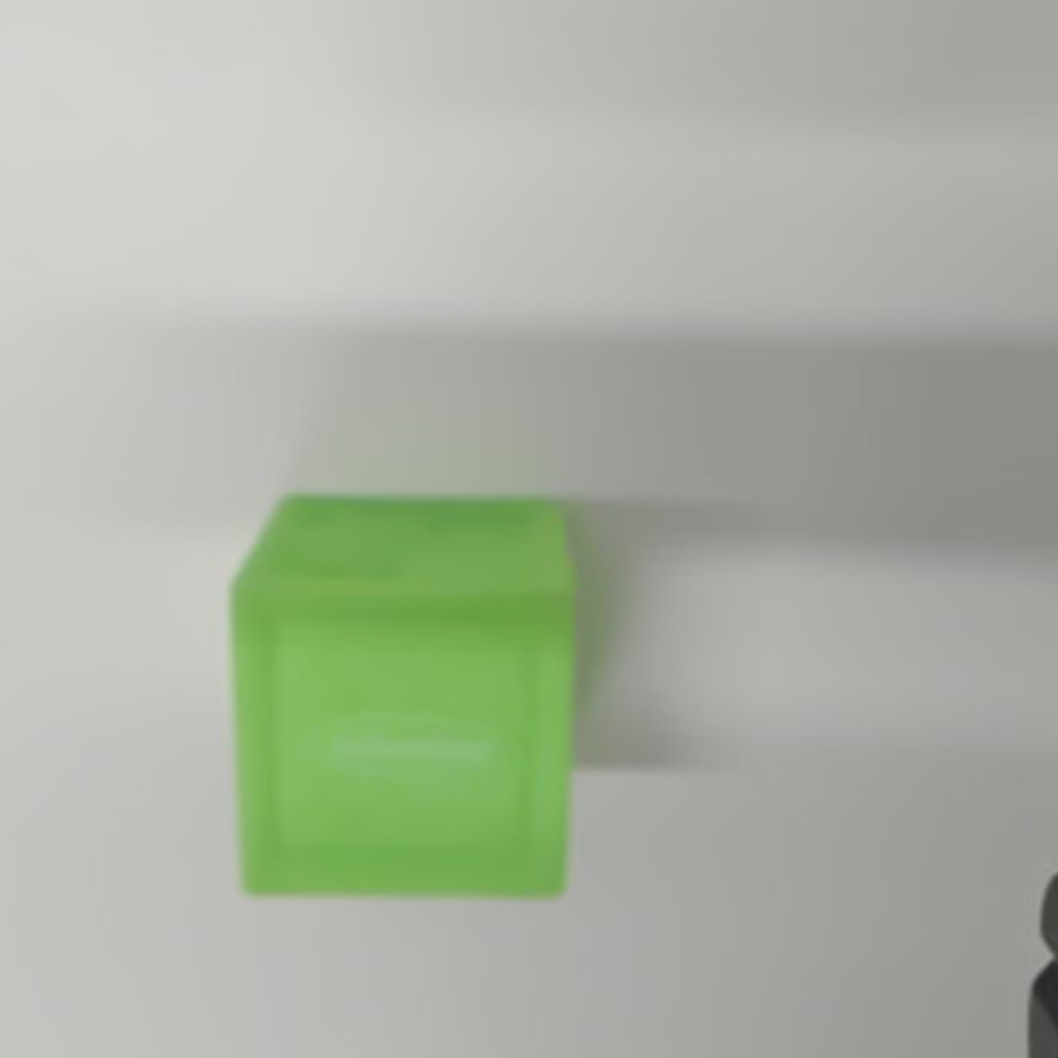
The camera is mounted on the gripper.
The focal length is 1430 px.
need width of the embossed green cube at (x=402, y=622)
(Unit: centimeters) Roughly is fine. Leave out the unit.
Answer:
5
